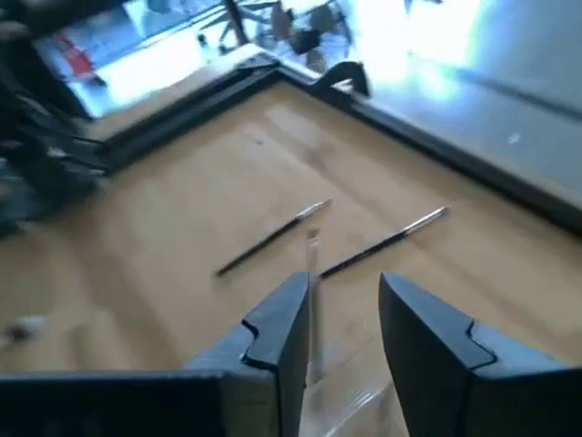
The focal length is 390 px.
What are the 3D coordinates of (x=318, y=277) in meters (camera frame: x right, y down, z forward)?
(0.026, 0.054, 0.363)

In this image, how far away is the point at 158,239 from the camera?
0.45m

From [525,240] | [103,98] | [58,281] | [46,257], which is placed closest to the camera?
[525,240]

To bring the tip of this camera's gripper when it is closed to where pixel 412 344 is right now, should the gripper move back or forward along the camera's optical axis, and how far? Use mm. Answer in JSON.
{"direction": "back", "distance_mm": 30}

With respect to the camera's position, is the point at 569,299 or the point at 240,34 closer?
the point at 569,299

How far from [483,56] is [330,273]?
2357 mm

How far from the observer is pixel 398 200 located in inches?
15.86

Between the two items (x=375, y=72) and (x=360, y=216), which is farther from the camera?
(x=375, y=72)

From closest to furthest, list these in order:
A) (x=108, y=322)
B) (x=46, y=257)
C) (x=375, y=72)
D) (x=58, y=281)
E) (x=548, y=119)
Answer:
(x=108, y=322) → (x=58, y=281) → (x=46, y=257) → (x=548, y=119) → (x=375, y=72)

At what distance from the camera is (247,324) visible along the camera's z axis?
74 mm

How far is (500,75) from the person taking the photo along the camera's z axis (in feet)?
6.71

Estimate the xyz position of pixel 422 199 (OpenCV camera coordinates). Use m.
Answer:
(0.135, -0.019, 0.396)

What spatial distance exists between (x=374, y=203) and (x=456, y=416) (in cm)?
35.7

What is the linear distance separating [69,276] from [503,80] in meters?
2.22

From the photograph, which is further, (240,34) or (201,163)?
(240,34)

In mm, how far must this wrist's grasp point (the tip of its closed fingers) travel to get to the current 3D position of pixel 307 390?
218

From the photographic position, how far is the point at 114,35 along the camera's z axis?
315.5 cm

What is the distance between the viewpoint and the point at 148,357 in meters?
0.35

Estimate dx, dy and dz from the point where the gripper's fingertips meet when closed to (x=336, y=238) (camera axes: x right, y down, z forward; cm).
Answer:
(2.9, 0.1, 28.2)

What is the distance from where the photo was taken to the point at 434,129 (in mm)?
445

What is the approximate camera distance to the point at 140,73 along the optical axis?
2990 millimetres

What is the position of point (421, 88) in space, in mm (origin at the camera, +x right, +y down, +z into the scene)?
(724, -723, 2142)

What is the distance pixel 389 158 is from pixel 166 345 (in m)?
0.30

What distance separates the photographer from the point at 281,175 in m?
0.48

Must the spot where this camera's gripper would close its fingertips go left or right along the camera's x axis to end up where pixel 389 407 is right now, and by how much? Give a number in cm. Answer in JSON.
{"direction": "right", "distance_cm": 5.3}

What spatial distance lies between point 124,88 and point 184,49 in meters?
0.58

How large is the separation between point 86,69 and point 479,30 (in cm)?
279.8
